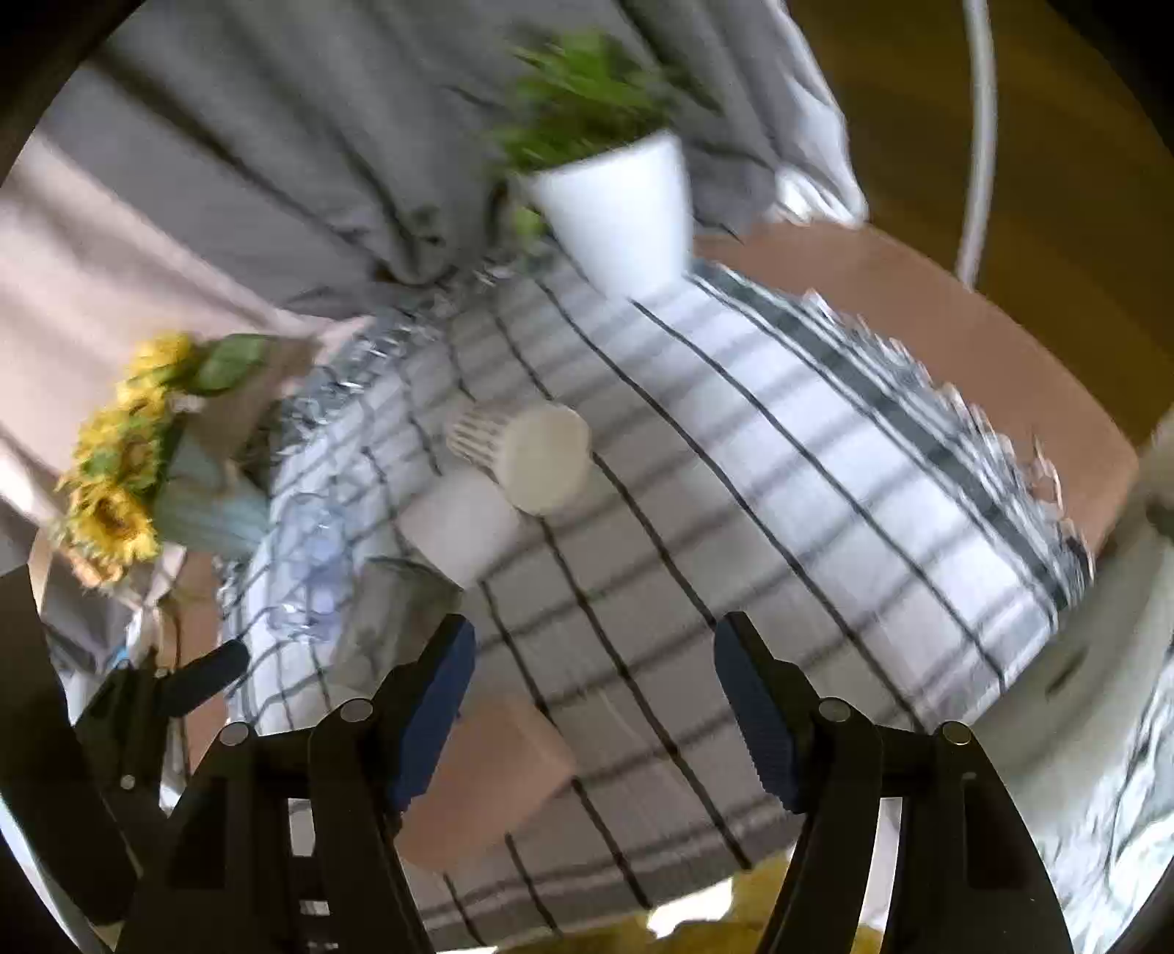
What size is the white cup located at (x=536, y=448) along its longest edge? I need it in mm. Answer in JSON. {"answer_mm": 91}
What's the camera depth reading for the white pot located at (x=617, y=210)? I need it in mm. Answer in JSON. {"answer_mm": 312}
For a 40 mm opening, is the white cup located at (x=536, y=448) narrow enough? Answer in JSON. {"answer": false}
